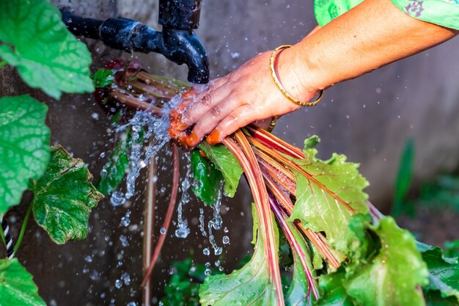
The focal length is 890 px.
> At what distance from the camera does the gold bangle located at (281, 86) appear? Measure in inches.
Approximately 36.5 inches
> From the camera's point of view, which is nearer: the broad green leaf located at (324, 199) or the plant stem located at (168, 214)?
The broad green leaf
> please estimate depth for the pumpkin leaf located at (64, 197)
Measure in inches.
Approximately 35.5 inches
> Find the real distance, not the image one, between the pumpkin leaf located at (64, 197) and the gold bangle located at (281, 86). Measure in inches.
Approximately 9.9 inches
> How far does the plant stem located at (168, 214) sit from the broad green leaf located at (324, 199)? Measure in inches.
Approximately 13.9 inches
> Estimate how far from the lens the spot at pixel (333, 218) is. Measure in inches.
Approximately 32.6 inches
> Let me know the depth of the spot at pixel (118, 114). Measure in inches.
Approximately 43.3 inches
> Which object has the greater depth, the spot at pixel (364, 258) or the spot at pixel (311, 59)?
The spot at pixel (311, 59)
